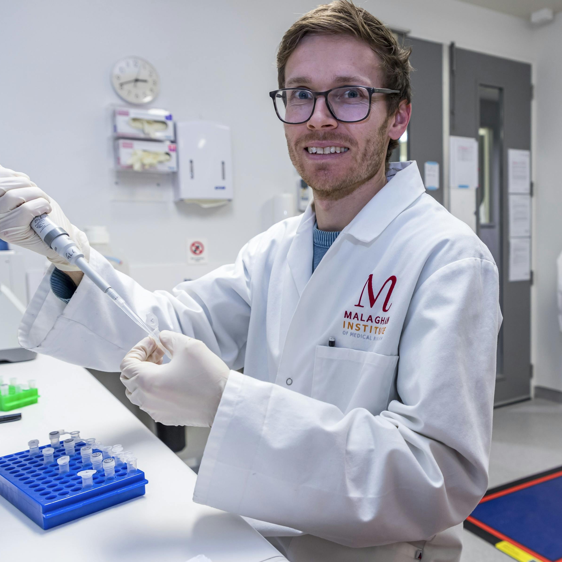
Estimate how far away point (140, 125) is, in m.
2.357
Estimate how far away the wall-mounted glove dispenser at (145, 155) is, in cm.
236.1
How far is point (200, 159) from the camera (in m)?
2.510
